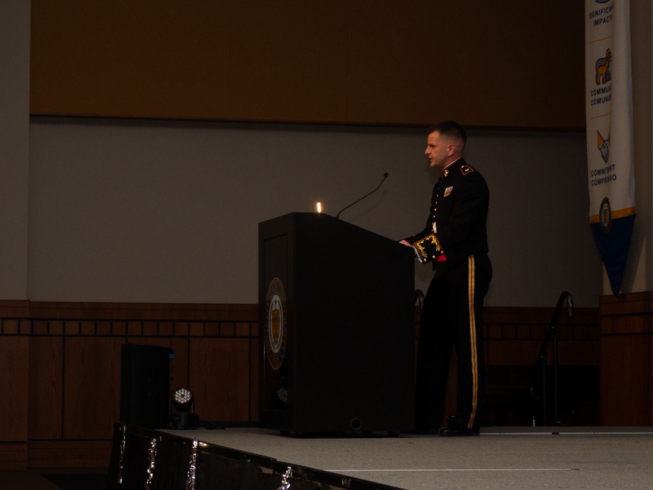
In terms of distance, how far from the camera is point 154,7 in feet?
42.8

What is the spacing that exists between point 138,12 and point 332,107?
139 cm

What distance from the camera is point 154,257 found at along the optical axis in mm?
13086

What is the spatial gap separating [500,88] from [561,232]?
1056 mm

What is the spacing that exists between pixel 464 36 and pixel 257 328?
7.76ft

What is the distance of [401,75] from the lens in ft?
44.2

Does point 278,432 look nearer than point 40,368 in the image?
Yes

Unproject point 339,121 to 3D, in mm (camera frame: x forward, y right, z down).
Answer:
(13328, 83, -799)

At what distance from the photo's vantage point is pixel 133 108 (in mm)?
12977

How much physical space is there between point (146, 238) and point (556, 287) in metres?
2.76

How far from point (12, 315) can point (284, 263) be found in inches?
220

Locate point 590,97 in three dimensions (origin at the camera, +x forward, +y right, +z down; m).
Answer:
(11.28, 1.45, -0.81)

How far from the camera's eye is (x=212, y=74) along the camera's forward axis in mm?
13141

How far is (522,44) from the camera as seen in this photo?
13664mm

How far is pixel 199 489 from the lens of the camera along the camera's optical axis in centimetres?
562

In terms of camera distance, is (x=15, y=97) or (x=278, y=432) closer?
(x=278, y=432)

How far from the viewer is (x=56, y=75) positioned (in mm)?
12859

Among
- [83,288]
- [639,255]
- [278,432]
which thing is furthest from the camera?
[83,288]

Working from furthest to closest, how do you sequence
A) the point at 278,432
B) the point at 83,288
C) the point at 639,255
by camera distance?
the point at 83,288 → the point at 639,255 → the point at 278,432

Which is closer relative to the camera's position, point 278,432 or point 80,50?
point 278,432

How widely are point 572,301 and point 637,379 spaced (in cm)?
136

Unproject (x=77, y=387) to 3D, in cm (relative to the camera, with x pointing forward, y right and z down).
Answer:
(1274, -154, 88)

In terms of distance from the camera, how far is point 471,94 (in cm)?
1354
